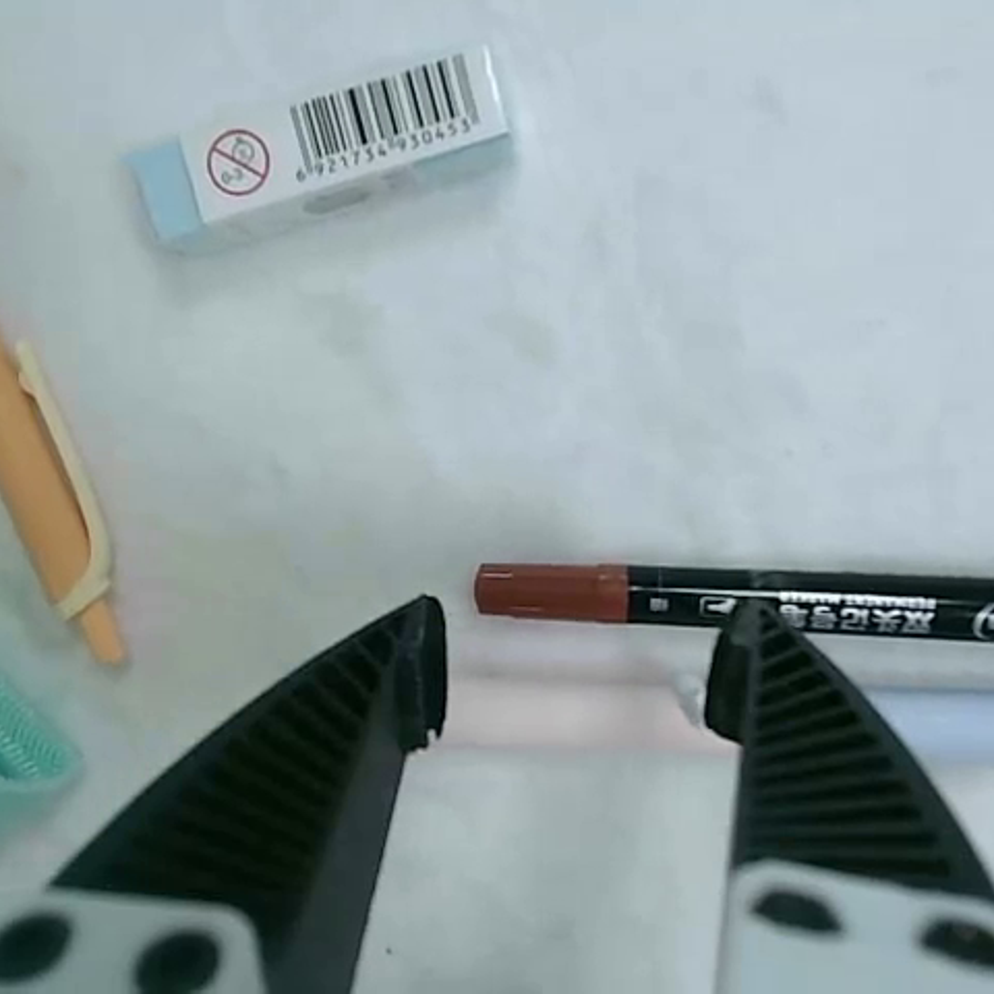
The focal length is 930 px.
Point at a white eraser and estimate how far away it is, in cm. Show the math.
Position in the image: (272, 166)
Endpoints: (143, 202), (502, 100)
Size in the image = √((502 - 143)² + (202 - 100)²) = 373 px
Actual size ≈ 5.8 cm
Distance = focal length × actual size / size in the image = 930 × 5.8 / 373 = 14.5 cm
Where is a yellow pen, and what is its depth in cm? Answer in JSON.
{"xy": [23, 435], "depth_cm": 16.0}
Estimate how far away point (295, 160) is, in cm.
14.3
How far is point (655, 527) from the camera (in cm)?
16.0
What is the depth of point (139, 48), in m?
0.161
